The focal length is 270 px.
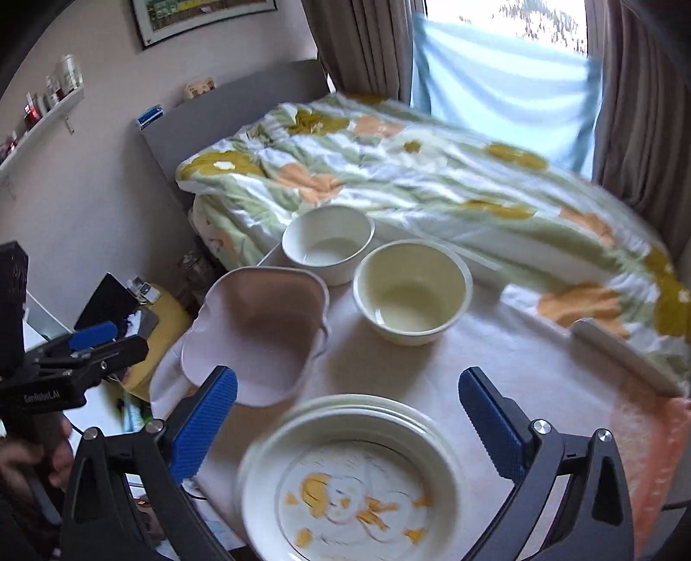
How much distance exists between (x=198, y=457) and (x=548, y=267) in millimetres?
663

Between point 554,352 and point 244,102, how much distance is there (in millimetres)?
1386

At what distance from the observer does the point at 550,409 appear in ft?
0.632

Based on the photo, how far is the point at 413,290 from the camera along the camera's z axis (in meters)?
0.293

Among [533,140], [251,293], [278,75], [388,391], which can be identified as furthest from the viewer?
[278,75]

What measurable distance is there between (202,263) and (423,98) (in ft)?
4.768

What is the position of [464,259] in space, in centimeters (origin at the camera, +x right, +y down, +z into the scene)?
(13.7, -4.0, 28.4)

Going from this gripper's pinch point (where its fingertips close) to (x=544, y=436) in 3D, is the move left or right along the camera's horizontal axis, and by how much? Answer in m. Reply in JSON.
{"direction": "right", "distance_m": 0.059}

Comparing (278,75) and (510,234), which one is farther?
(278,75)

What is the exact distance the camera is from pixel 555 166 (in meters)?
0.670

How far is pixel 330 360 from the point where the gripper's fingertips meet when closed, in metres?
0.147

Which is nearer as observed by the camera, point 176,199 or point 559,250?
point 559,250

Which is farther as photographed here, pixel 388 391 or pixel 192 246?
pixel 192 246

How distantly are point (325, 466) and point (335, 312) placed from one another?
0.557 ft

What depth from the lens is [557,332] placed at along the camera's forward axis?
0.766ft

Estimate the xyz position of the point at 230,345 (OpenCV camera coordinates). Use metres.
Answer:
(-0.139, 0.061, 0.295)

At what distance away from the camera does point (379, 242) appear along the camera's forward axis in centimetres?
35.4

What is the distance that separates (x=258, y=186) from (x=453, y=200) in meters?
0.556

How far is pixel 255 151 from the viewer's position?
35.71 inches

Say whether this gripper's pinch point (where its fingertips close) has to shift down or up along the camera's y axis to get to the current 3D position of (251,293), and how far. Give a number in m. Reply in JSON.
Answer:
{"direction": "up", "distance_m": 0.037}

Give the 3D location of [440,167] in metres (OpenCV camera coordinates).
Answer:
(0.316, -0.421, 0.771)

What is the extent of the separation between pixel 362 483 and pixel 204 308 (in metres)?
0.243

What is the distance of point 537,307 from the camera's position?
445 millimetres

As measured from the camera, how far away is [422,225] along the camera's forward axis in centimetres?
60.6

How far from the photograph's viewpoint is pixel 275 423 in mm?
204

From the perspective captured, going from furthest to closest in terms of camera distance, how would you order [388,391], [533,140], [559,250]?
1. [533,140]
2. [559,250]
3. [388,391]

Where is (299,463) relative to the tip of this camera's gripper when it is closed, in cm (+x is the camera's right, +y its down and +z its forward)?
(-4.1, 11.0, 6.5)
